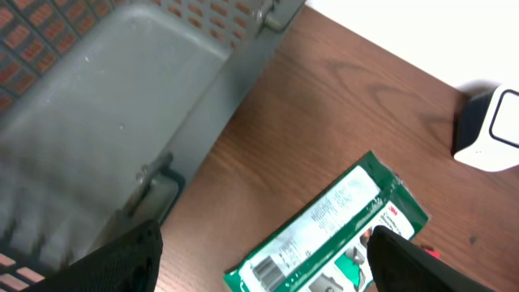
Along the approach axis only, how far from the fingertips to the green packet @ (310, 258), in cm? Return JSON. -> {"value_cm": 18.2}
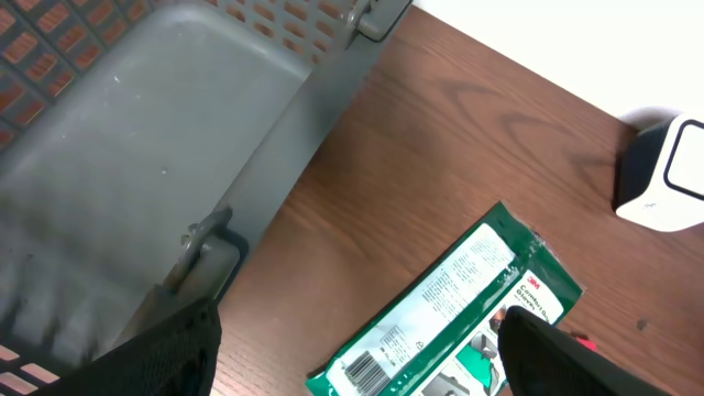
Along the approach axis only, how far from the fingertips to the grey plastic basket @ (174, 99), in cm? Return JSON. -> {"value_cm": 31.7}
